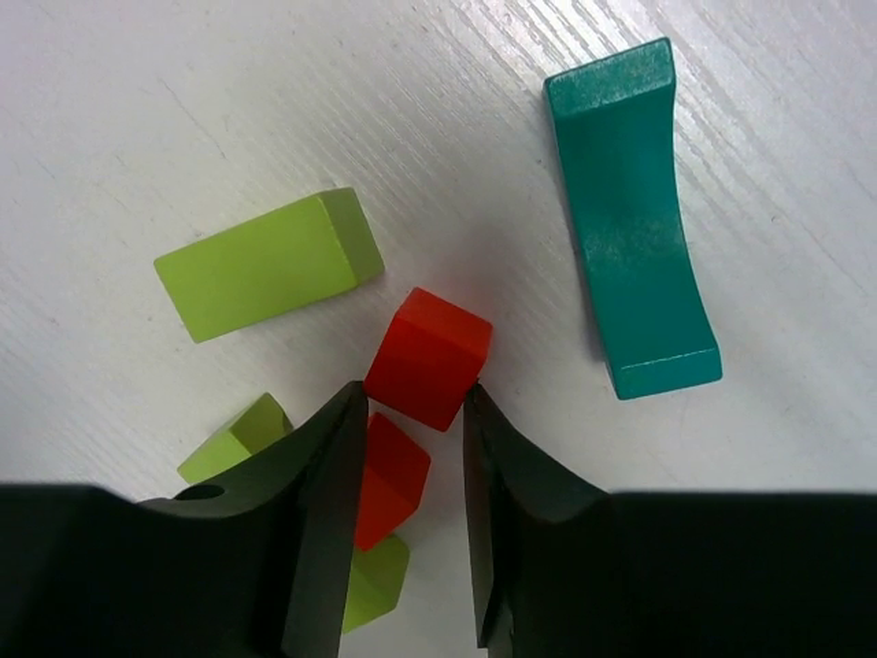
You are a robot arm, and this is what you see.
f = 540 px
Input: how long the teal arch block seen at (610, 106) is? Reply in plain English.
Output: About 74 millimetres.
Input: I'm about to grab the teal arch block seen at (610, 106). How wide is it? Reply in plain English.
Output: Probably around 24 millimetres.
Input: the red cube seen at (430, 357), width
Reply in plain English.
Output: 25 millimetres, roughly.
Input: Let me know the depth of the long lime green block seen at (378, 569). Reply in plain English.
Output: 168 millimetres from the camera.
